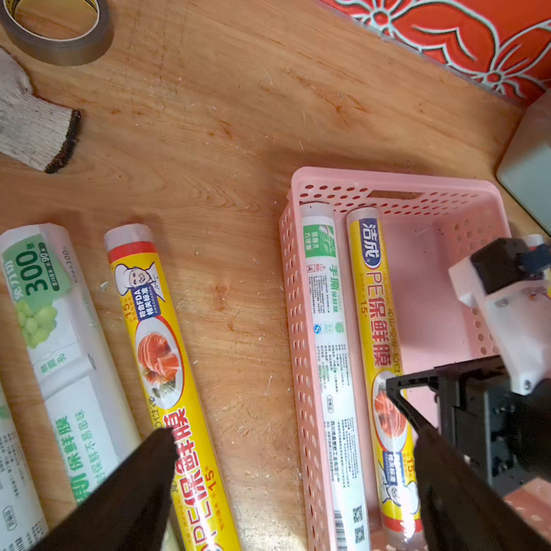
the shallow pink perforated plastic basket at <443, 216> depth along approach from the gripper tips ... 327 millimeters.
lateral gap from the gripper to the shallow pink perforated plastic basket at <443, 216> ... Right 202 millimeters.
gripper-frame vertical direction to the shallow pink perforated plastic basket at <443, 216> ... Down.
